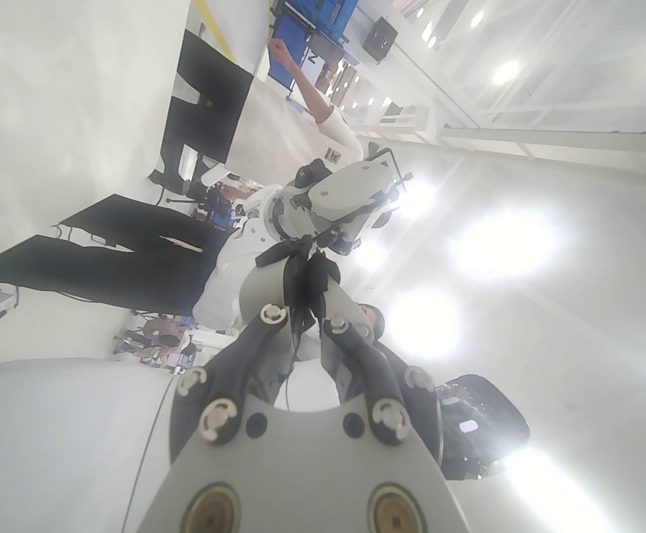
### Tell me if the surface at <543, 426> is farther away than the surface at <439, 310>.
Nope

### The surface at <520, 37> and the surface at <496, 522>: which of them is farther from the lens?
surface at <520, 37>

### Judging by depth only, is the surface at <183, 288> nearer to the viewer than the surface at <556, 336>?
Yep

